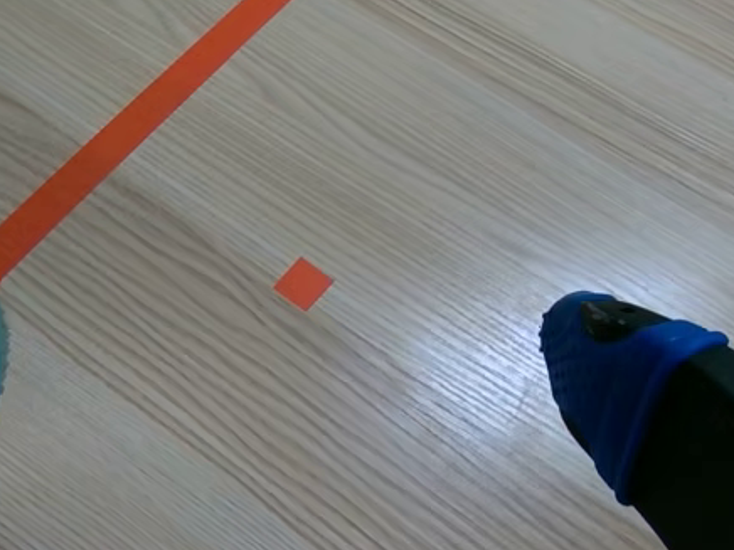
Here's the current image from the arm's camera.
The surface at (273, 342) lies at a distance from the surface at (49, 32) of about 20 centimetres.
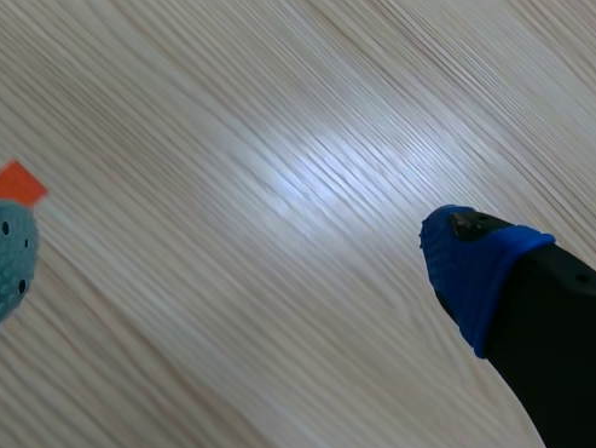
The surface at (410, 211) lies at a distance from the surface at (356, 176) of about 3 centimetres.
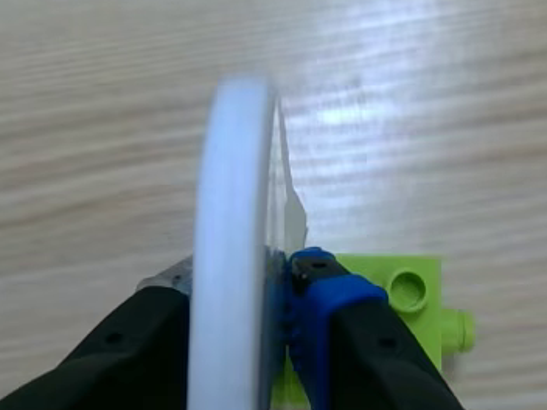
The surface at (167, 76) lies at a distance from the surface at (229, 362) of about 13 centimetres.
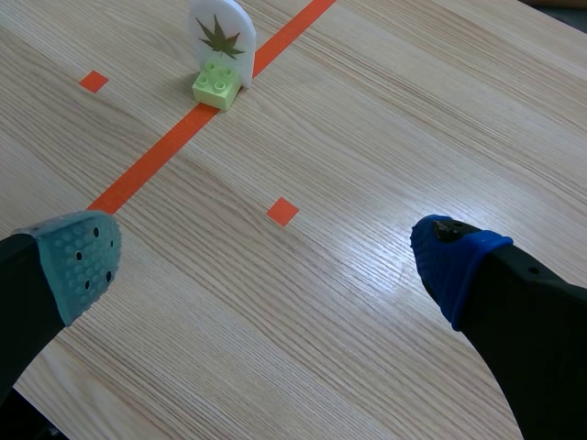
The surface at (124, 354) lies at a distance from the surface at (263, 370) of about 10 centimetres.
